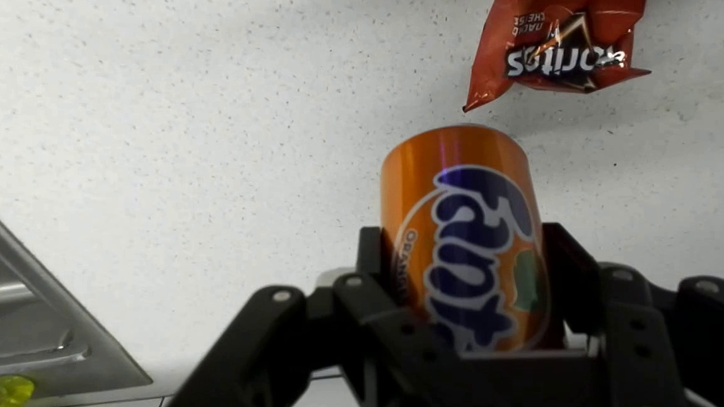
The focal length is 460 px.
Does the spot at pixel x=385, y=80 appear closer to the camera than the can @ x=463, y=230 in this picture? Write 1 for yes and 0 for no.

0

Nearer to camera: the packet @ x=560, y=38, or the spot at pixel x=619, y=323?

the spot at pixel x=619, y=323

camera to the spot at pixel x=81, y=183 distance pls
[cm]

45.7 cm

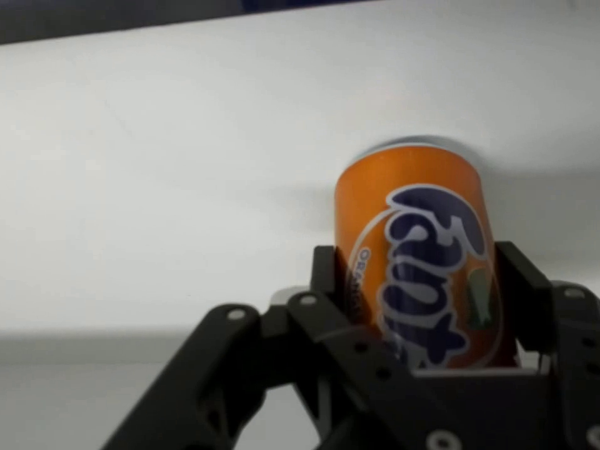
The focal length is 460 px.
Does the spot at pixel x=399, y=184 appear closer to the camera than the spot at pixel x=489, y=357 in this picture? Write 1 for yes and 0 for no.

0

Nearer to camera: the spot at pixel x=137, y=303, or the orange can @ x=407, y=169?

the orange can @ x=407, y=169

camera to the spot at pixel x=557, y=79 distance pls
[cm]

14.1 cm

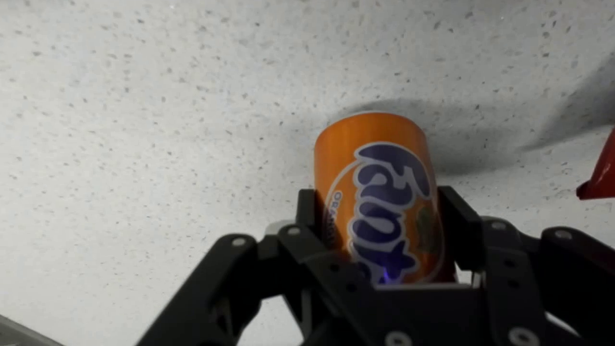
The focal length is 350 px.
Does the spot at pixel x=571, y=175 appear closer to the camera than the spot at pixel x=207, y=46 in this picture? Write 1 for yes and 0 for no.

0

Nearer to camera: the spot at pixel x=8, y=282, or the can @ x=372, y=158?

the can @ x=372, y=158

camera to the spot at pixel x=51, y=62 distance pls
[cm]

15.8 cm

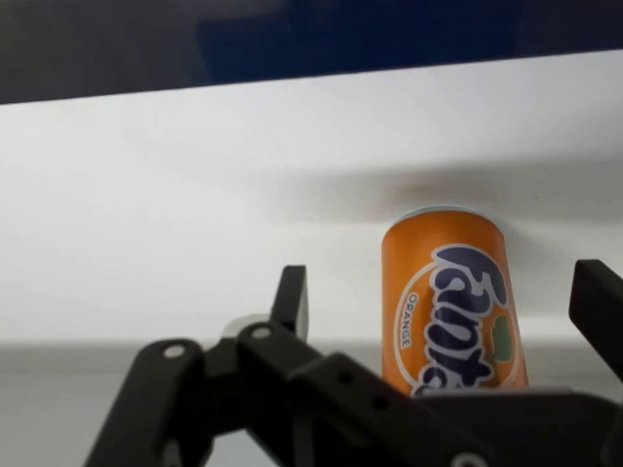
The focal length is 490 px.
Does the spot at pixel x=391, y=443 appear closer to the camera than the can @ x=443, y=292 in this picture? Write 1 for yes and 0 for no.

1

Nearer to camera: the spot at pixel x=110, y=214, or the spot at pixel x=170, y=416?

the spot at pixel x=170, y=416

camera to the spot at pixel x=416, y=23 distance pls
[cm]

16.8 cm

